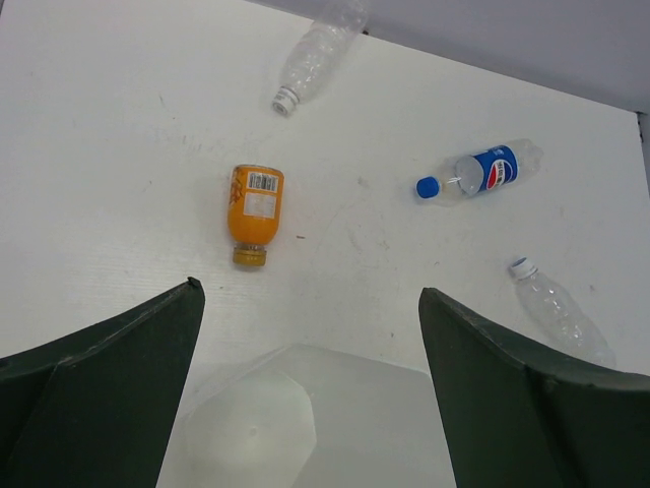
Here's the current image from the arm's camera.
### In the wrist camera's frame, what's the left/right, up/down and forward/back translation from the blue-labelled bottle at (463, 177) to the orange bottle at (258, 185)? (Unit: inches)
Left by 11.4 in, down by 1.4 in and back by 5.8 in.

### Estimate the width of the blue-labelled bottle at (463, 177): is it below 1.6 in? Answer yes or no.
No.

### With the gripper fingers opening to 3 in, is the orange bottle at (258, 185) too wide to fit between them? Answer yes or no.
No.

